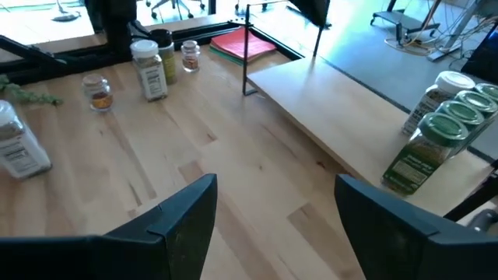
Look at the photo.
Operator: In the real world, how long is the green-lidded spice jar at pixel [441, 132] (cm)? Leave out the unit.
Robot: 11.2
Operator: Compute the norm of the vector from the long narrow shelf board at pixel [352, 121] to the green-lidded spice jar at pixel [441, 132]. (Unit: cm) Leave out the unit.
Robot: 17.3
